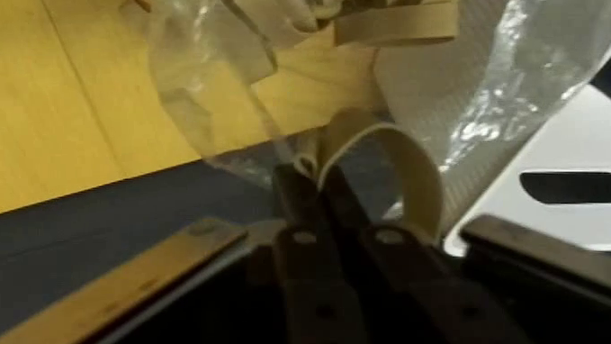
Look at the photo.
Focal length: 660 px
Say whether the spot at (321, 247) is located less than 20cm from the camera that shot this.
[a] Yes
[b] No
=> [a] Yes
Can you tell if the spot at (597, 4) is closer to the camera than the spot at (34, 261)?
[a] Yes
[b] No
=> [a] Yes
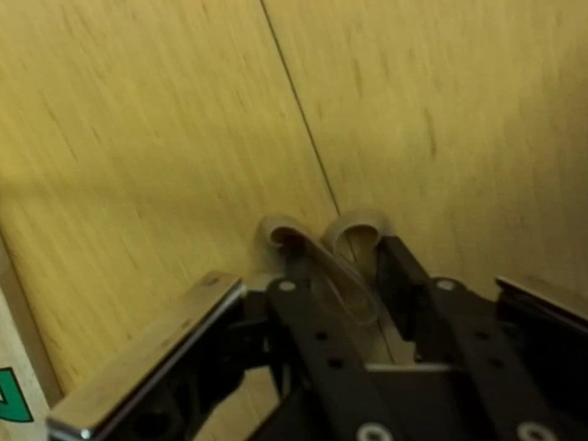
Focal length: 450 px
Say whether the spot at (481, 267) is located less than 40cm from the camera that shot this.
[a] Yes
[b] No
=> [a] Yes
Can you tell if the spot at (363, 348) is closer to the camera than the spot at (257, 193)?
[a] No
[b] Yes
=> [b] Yes
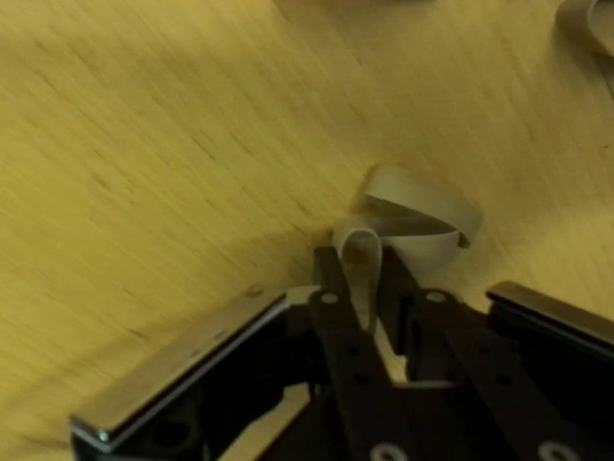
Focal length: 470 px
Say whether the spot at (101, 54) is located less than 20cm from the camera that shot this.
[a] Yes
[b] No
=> [a] Yes
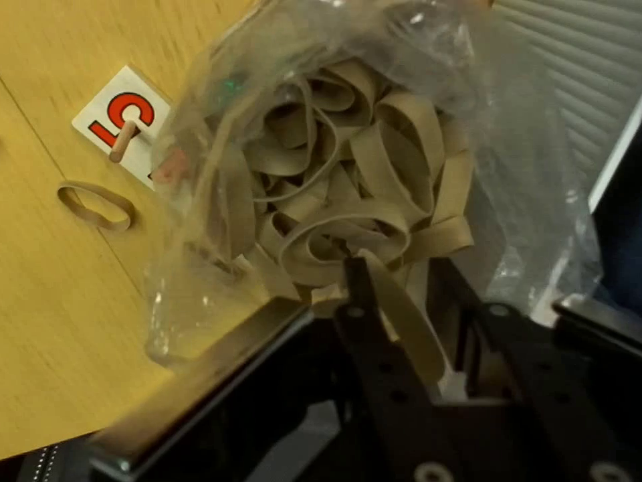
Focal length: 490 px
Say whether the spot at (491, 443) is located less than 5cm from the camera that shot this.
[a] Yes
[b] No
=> [b] No
